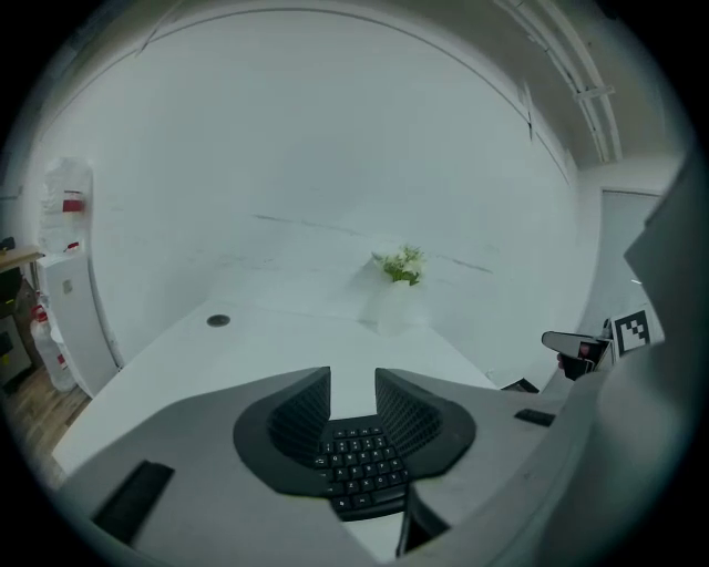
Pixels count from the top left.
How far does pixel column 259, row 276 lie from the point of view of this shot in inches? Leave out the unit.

19.8

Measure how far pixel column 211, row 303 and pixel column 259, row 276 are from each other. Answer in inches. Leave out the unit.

8.0

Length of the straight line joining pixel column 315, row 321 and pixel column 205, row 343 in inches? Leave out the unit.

12.8

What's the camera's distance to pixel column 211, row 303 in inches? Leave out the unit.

18.2

